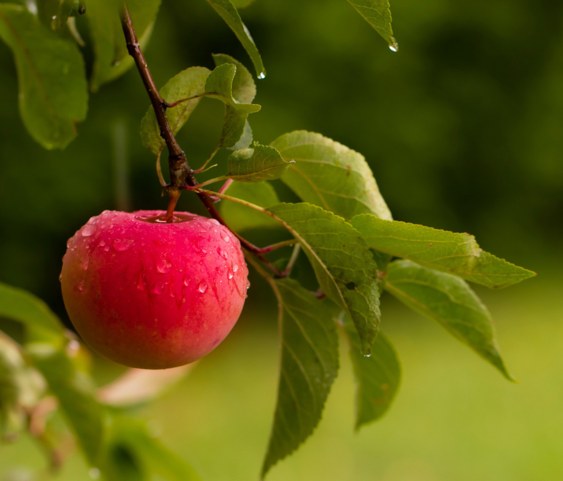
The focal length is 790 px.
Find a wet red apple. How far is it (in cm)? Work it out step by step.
Pixel: (153, 286)
Opposite edges: (62, 283), (246, 288)
Apparent size = sqrt((246 - 62)**2 + (288 - 283)**2) = 184 px
Actual size ~ 6.6 cm
Distance = focal length * actual size / apparent size = 790 * 6.6 / 184 = 28.3 cm
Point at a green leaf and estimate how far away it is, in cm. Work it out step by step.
Pixel: (302, 366)
Opposite edges: (265, 473), (309, 292)
Apparent size = sqrt((309 - 265)**2 + (473 - 292)**2) = 186 px
Actual size ~ 7.8 cm
Distance = focal length * actual size / apparent size = 790 * 7.8 / 186 = 33.1 cm
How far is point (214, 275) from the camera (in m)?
0.29
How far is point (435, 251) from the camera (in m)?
0.29
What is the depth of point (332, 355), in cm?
32.9
